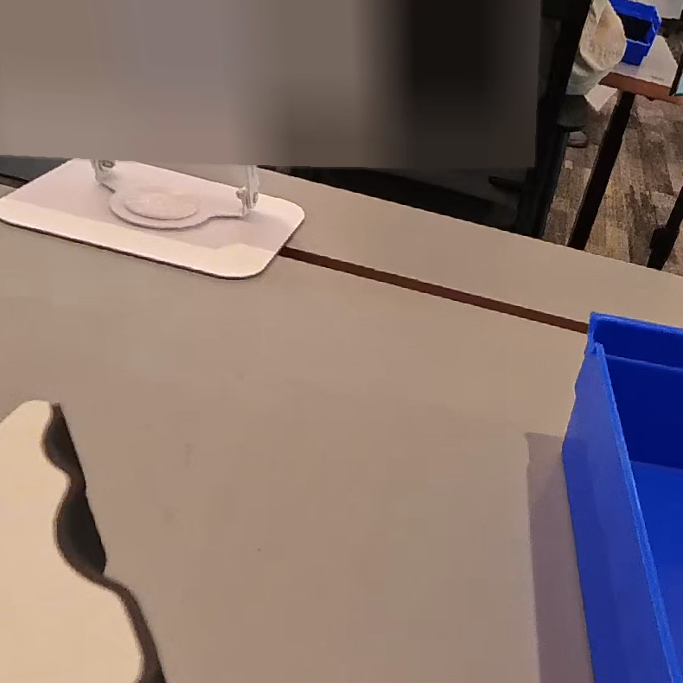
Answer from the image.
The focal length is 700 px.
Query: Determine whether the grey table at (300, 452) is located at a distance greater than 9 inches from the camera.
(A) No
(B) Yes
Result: B
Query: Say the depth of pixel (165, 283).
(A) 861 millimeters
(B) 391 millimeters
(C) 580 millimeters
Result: C
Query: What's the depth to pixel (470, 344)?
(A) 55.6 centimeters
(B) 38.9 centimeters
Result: A
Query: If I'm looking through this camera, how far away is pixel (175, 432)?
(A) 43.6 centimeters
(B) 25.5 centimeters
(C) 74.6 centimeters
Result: A
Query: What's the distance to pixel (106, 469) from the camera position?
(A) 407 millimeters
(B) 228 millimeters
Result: A
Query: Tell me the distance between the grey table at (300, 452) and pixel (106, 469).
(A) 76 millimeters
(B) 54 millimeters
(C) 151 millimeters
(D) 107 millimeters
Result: D
